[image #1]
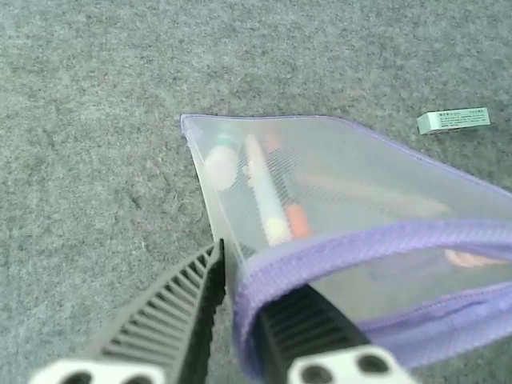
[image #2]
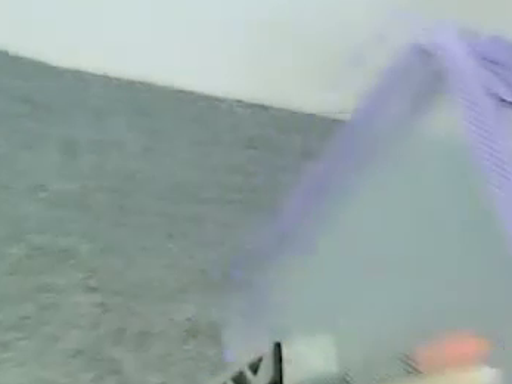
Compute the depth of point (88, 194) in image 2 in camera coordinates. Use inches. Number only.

17.6

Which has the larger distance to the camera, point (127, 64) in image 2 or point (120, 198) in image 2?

point (127, 64) in image 2

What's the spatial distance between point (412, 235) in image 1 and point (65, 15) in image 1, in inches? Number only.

12.2

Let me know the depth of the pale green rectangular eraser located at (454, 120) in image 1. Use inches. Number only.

12.1

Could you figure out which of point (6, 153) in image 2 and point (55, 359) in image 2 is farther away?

point (6, 153) in image 2

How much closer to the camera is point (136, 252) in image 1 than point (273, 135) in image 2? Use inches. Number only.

10.8

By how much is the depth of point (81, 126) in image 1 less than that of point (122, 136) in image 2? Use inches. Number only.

8.7

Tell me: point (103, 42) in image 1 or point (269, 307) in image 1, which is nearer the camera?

point (269, 307) in image 1

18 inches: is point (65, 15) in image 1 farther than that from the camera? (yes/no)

No

